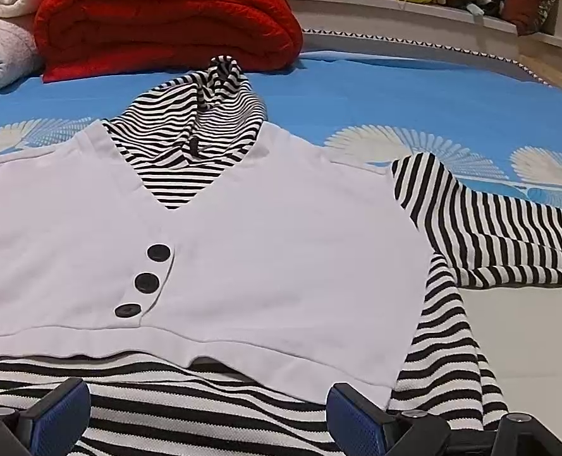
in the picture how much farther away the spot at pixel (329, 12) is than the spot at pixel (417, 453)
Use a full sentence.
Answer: In this image, the spot at pixel (329, 12) is behind the spot at pixel (417, 453) by roughly 1.325 m.
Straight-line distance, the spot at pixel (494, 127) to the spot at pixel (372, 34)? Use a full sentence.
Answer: Taking depth into account, the spot at pixel (494, 127) and the spot at pixel (372, 34) are 0.748 m apart.
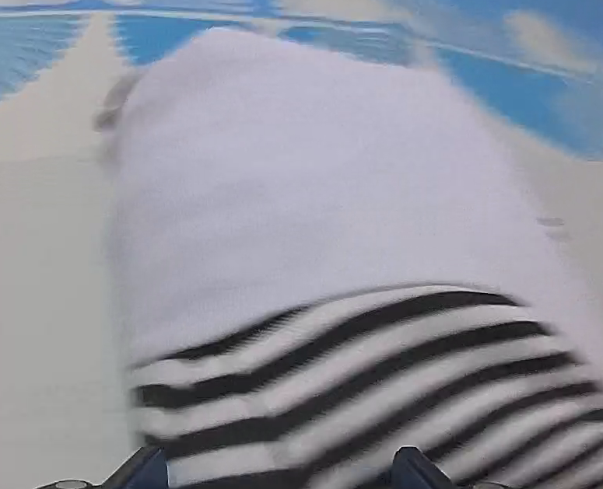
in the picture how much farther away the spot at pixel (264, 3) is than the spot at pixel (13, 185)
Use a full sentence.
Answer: In this image, the spot at pixel (264, 3) is behind the spot at pixel (13, 185) by roughly 0.217 m.
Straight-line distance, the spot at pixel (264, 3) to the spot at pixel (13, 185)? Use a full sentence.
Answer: Taking depth into account, the spot at pixel (264, 3) and the spot at pixel (13, 185) are 0.319 m apart.
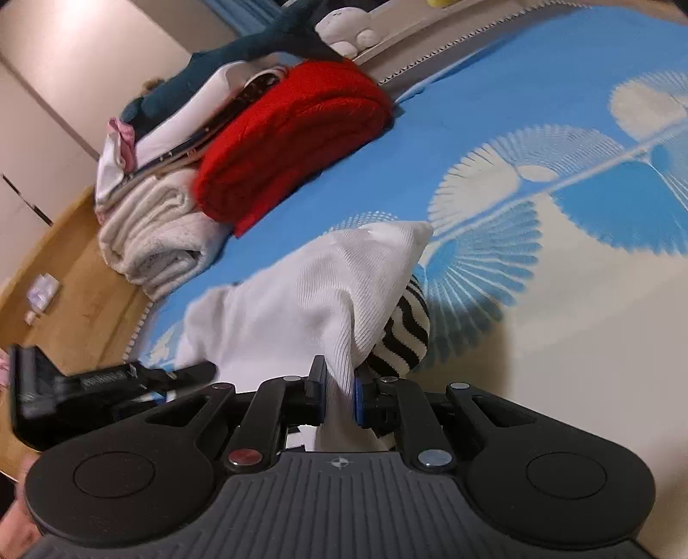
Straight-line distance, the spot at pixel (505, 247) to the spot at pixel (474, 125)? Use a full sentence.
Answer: Taking depth into account, the spot at pixel (505, 247) and the spot at pixel (474, 125) are 0.299 m apart.
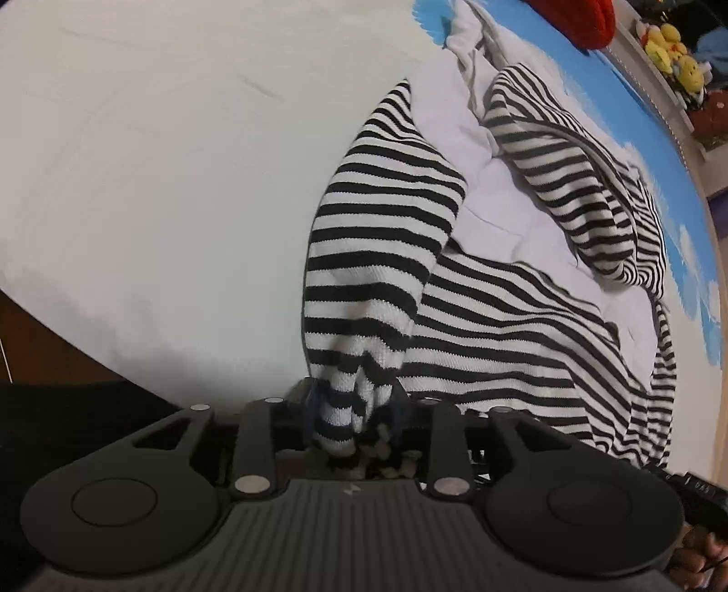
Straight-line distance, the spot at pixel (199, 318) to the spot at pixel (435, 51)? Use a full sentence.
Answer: Taking depth into account, the spot at pixel (199, 318) and the spot at pixel (435, 51) are 0.325 m apart.
